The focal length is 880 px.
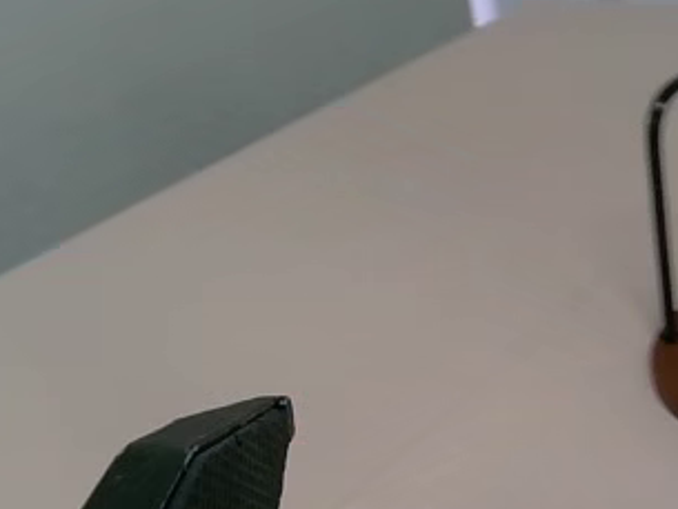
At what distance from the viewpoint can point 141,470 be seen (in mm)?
78

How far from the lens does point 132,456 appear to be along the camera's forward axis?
3.18 inches

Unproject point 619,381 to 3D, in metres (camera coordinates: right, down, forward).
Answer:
(0.123, 0.055, 0.370)

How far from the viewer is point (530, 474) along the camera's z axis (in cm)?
34.0

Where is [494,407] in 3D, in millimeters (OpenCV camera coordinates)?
(69, 68, 382)

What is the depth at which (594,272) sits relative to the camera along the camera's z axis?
0.448 metres

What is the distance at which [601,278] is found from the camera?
440 millimetres

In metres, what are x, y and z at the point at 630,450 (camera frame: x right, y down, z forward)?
(0.116, 0.078, 0.334)

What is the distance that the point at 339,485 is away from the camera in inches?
14.53

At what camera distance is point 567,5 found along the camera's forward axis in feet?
2.923

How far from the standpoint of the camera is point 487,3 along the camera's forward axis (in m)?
1.054

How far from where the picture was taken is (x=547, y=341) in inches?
16.17
